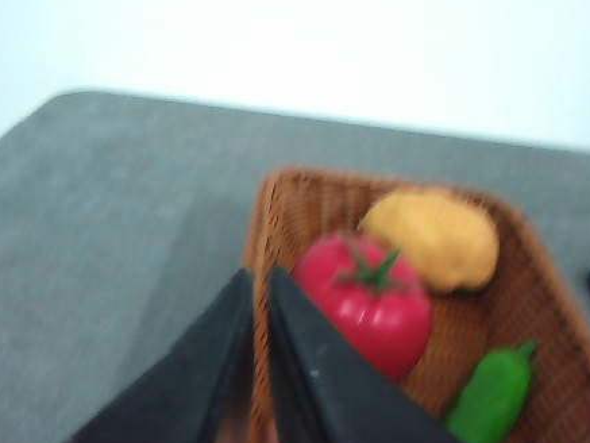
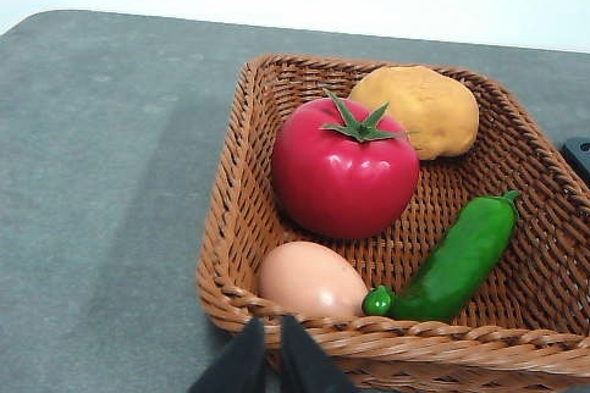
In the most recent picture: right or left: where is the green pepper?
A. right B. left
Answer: A.
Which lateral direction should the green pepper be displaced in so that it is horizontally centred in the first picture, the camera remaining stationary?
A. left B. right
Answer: A.
